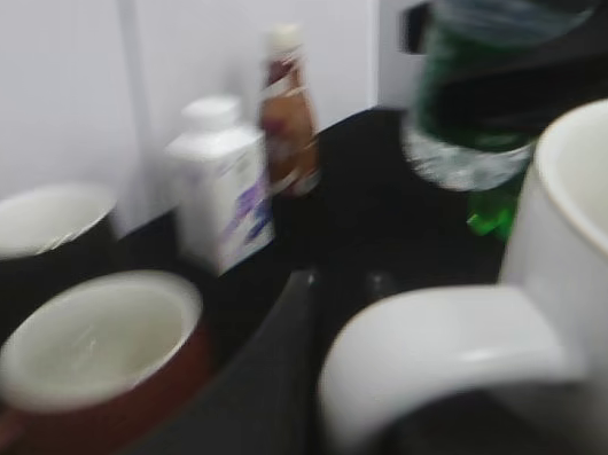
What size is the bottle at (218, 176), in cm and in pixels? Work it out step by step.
Actual size ~ 13.0 cm
Opposite edges: (208, 98), (231, 266)
Apparent size = sqrt((231 - 208)**2 + (266 - 98)**2) = 170 px
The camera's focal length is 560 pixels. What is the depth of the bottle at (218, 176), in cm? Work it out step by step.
Depth = focal length * actual size / apparent size = 560 * 13.0 / 170 = 42.8 cm
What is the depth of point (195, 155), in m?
0.40
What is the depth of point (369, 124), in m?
0.72
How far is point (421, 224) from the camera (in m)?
0.48
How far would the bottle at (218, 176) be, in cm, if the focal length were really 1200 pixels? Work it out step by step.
Depth = focal length * actual size / apparent size = 1200 * 13.0 / 170 = 91.8 cm
